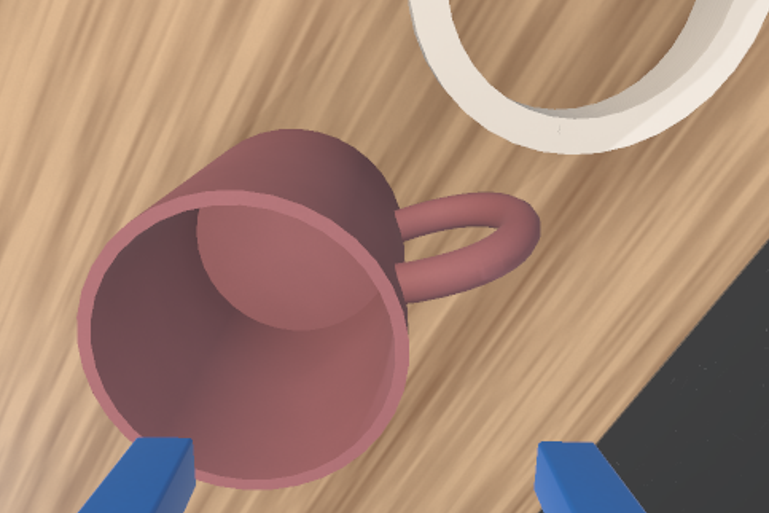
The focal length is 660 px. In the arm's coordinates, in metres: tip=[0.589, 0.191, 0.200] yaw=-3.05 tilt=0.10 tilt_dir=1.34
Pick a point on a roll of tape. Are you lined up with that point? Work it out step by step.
Roll of tape: pixel (664, 88)
Where the gripper would land: (379, 240)
Offset right in the picture ≈ 0.079 m
Offset up in the picture ≈ 0.051 m
Picture right, in the arm's axes = (cos(yaw), sin(yaw)) = (cos(-3.05), sin(-3.05)) = (-0.996, -0.091)
Picture up, in the arm's axes = (-sin(yaw), cos(yaw)) = (0.091, -0.996)
Move = offset right × picture right + offset up × picture up = 0.079 × (-0.996, -0.091) + 0.051 × (0.091, -0.996) = (-0.074, -0.058) m
New position = tip + move = (0.589, 0.191) + (-0.074, -0.058) = (0.515, 0.133) m
Distance to move = √((-0.074)² + (-0.058)²) = 0.094 m
Lined up (within 0.02 m)? 0.094 ≥ 0.02, so no
